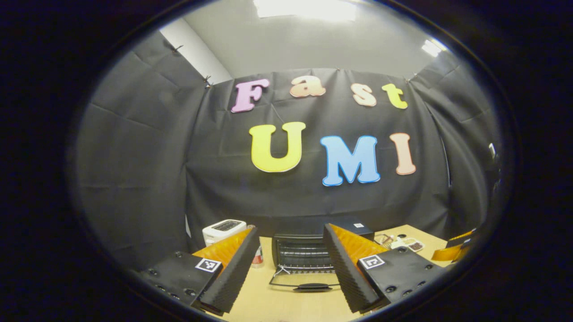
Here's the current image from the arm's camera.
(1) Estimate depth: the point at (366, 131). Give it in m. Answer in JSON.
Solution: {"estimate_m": 0.833}
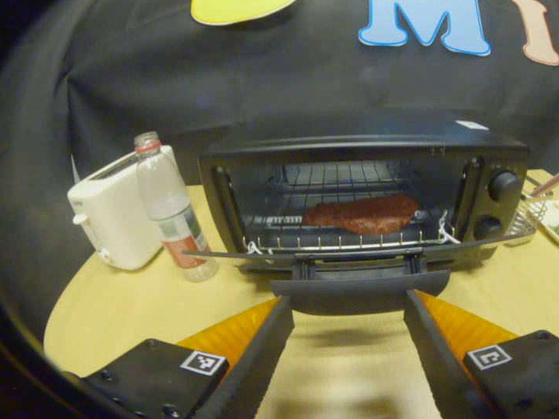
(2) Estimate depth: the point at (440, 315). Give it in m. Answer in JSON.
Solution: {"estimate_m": 0.099}
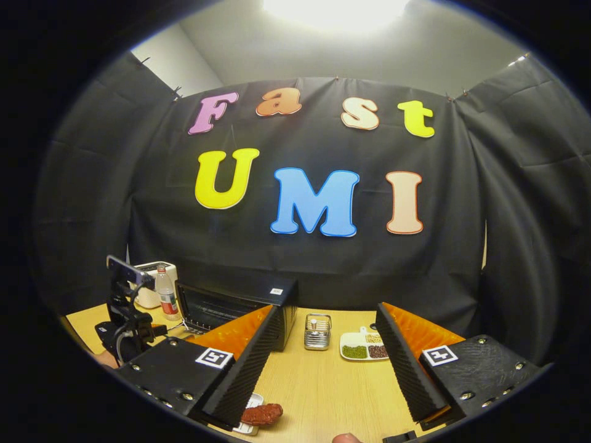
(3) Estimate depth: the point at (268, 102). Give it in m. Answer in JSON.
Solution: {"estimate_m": 0.850}
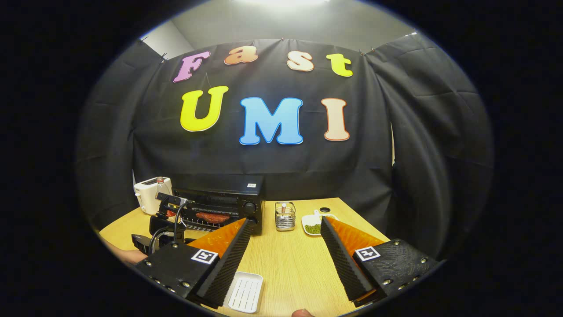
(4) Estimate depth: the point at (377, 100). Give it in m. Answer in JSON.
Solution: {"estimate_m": 0.715}
